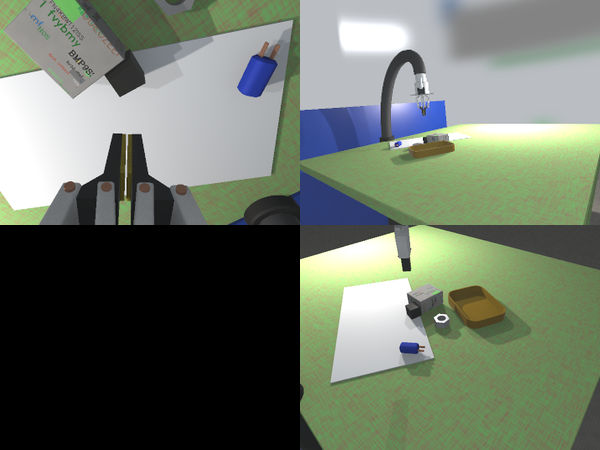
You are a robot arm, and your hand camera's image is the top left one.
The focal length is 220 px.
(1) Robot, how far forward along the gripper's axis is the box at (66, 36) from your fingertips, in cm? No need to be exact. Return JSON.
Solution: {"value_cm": 10}
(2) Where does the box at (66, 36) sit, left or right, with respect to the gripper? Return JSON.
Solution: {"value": "left"}
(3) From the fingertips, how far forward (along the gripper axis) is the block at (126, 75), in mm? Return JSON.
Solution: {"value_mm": 111}
